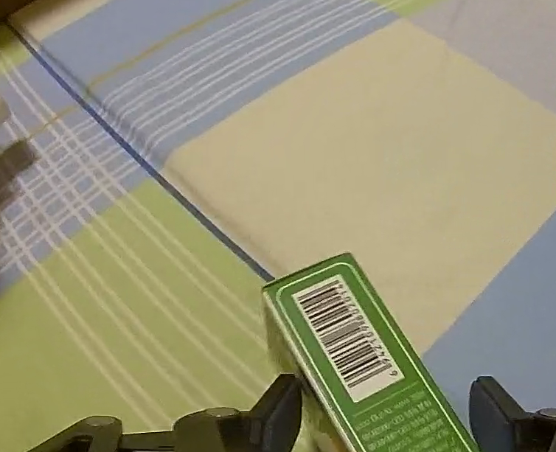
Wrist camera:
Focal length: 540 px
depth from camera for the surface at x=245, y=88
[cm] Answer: Maybe 27.9 cm.
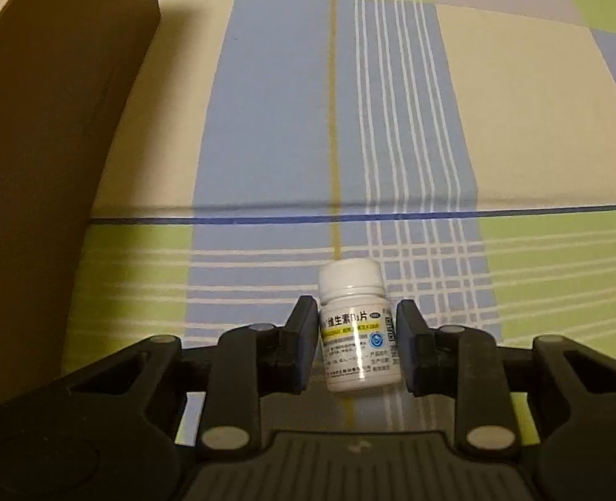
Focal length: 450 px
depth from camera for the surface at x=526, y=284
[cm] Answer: Maybe 20.6 cm.
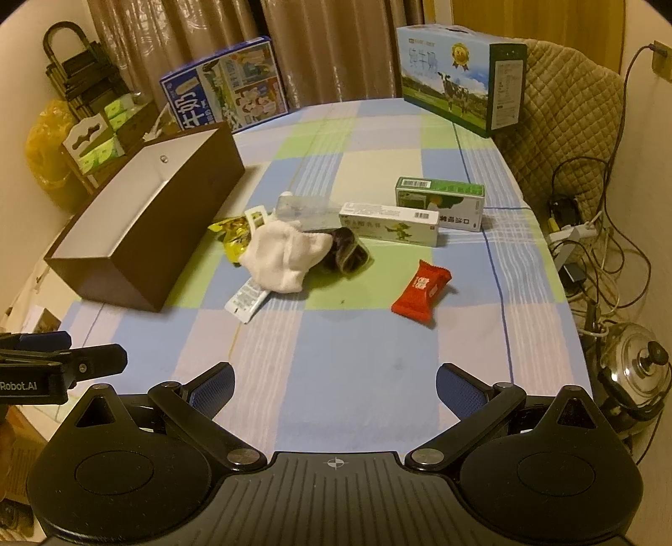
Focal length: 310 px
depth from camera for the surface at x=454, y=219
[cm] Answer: Maybe 38.0 cm.
